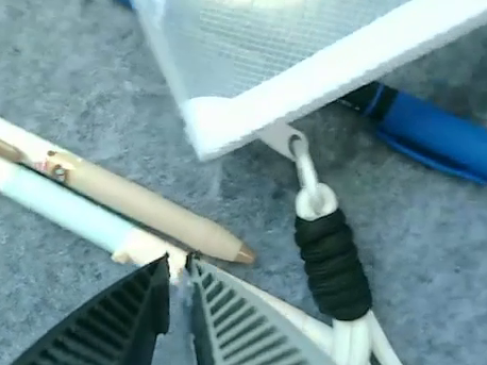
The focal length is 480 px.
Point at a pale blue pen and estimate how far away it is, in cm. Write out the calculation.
Position in the image: (130, 244)
Opposite edges: (71, 230), (87, 200)
Size in pixels = √((87 − 71)² + (230 − 200)²) = 34 px
Real size ≈ 1.2 cm
Depth = focal length × real size ÷ size in pixels = 480 × 1.2 ÷ 34 = 16.9 cm
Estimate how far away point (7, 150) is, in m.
0.166
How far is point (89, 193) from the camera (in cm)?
16.6
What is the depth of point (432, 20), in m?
0.109
